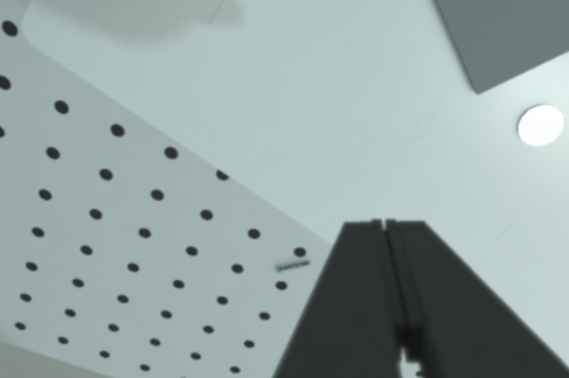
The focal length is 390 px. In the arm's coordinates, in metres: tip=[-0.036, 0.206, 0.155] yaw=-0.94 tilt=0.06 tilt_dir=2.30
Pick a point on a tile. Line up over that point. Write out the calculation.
Tile: at (513, 9)
Where the gripper would land: (364, 77)
Error right in the picture ≈ 0.075 m
Error up in the picture ≈ 0.037 m
Picture right, in the arm's axes = (cos(yaw), sin(yaw)) = (cos(-0.94), sin(-0.94)) = (0.590, -0.808)
Picture up, in the arm's axes = (-sin(yaw), cos(yaw)) = (0.808, 0.590)
Move = error right × picture right + error up × picture up = 0.075 × (0.590, -0.808) + 0.037 × (0.808, 0.590) = (0.074, -0.039) m
Target = tip + move = (-0.036, 0.206) + (0.074, -0.039) = (0.038, 0.167) m
Length of the move = √(0.074² + (-0.039)²) = 0.084 m
Already lined up (within 0.02 m)? 0.084 ≥ 0.02, so no
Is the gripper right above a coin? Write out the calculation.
Coin: at (540, 125)
Where the gripper would land: (364, 77)
Error right in the picture ≈ 0.103 m
Error up in the picture ≈ -0.028 m
Picture right, in the arm's axes = (cos(yaw), sin(yaw)) = (cos(-0.94), sin(-0.94)) = (0.590, -0.808)
Picture up, in the arm's axes = (-sin(yaw), cos(yaw)) = (0.808, 0.590)
Move = error right × picture right + error up × picture up = 0.103 × (0.590, -0.808) + (-0.028) × (0.808, 0.590) = (0.038, -0.100) m
Target = tip + move = (-0.036, 0.206) + (0.038, -0.100) = (0.002, 0.106) m
Length of the move = √(0.038² + (-0.100)²) = 0.107 m
Lined up (within 0.02 m)? 0.107 ≥ 0.02, so no
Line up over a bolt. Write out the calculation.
Bolt: at (291, 266)
Where the gripper would land: (364, 77)
Error right in the picture ≈ -0.048 m
Error up in the picture ≈ -0.136 m
Picture right, in the arm's axes = (cos(yaw), sin(yaw)) = (cos(-0.94), sin(-0.94)) = (0.590, -0.808)
Picture up, in the arm's axes = (-sin(yaw), cos(yaw)) = (0.808, 0.590)
Move = error right × picture right + error up × picture up = -0.048 × (0.590, -0.808) + (-0.136) × (0.808, 0.590) = (-0.138, -0.041) m
Target = tip + move = (-0.036, 0.206) + (-0.138, -0.041) = (-0.174, 0.165) m
Length of the move = √((-0.138)² + (-0.041)²) = 0.144 m
Already lined up (within 0.02 m)? 0.144 ≥ 0.02, so no
